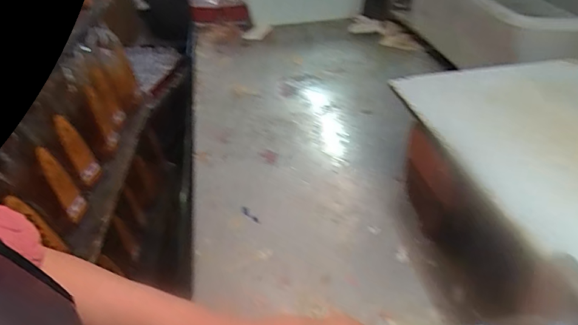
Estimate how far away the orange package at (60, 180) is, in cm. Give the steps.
Opposite edges: (37, 146), (80, 219)
Physical span ≈ 12.5 cm
Span in the image = √((80 − 37)² + (219 − 146)²) = 85 px
Focal length ≈ 410 px
Depth = focal length × physical span ÷ span in the image = 410 × 12.5 ÷ 85 = 60.3 cm
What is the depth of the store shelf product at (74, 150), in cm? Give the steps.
Opposite edges: (55, 114), (94, 182)
Physical span ≈ 13.0 cm
Span in the image = √((94 − 55)² + (182 − 114)²) = 78 px
Depth = focal length × physical span ÷ span in the image = 410 × 13.0 ÷ 78 = 68.3 cm
